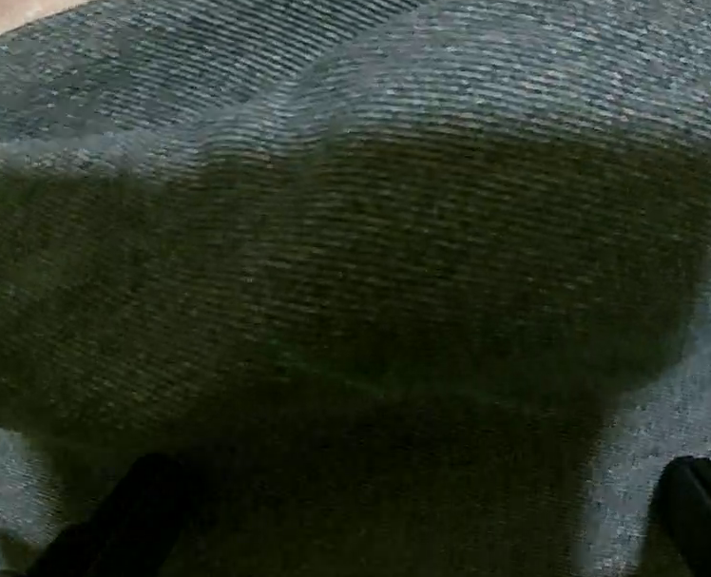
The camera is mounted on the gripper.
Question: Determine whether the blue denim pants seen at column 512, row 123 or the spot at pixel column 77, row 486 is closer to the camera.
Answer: Should be the blue denim pants seen at column 512, row 123.

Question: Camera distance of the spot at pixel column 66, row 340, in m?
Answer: Close to 0.086 meters.

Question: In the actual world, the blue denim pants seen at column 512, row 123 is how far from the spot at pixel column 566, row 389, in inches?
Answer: They're about 1.6 inches apart.

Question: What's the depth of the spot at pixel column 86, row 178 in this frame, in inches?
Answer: Depth: 3.3 inches.

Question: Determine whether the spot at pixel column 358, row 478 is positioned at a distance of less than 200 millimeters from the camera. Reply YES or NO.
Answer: YES

